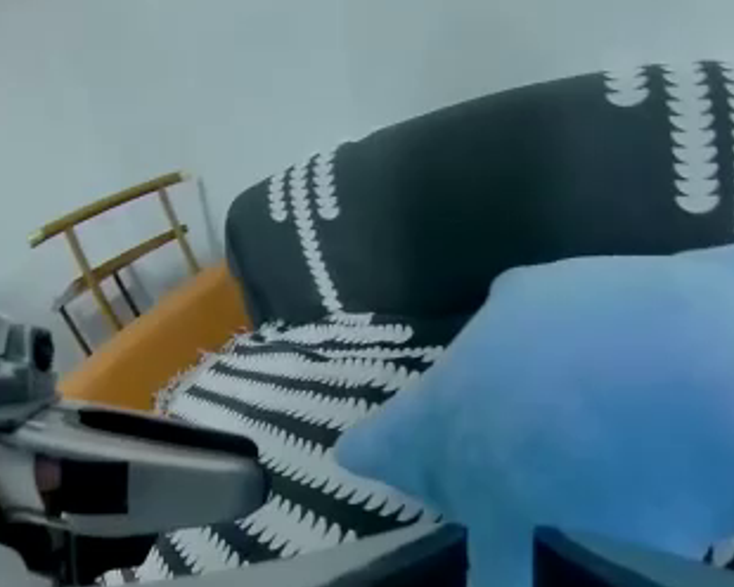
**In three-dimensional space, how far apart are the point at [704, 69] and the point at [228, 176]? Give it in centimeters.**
90 centimeters

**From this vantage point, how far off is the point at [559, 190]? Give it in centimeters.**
35 centimeters

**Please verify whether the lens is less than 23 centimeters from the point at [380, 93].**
No

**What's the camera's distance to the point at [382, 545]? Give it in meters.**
0.08 meters

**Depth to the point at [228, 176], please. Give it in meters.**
0.88 meters

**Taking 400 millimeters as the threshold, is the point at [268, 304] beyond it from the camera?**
Yes

